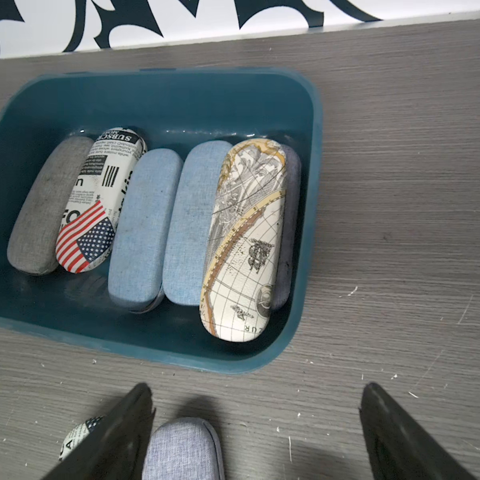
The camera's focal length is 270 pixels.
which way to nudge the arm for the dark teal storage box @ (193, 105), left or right left
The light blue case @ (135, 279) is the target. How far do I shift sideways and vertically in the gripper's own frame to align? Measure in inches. 4.7 inches left / 2.0 inches down
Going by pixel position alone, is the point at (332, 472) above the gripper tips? no
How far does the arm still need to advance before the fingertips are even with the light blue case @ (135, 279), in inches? 5.7 inches
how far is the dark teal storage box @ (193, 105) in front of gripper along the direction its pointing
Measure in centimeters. 26.1 centimeters
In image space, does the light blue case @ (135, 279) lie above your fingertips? yes
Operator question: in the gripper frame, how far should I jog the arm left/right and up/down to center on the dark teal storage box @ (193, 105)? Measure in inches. 3.0 inches left / 3.2 inches up
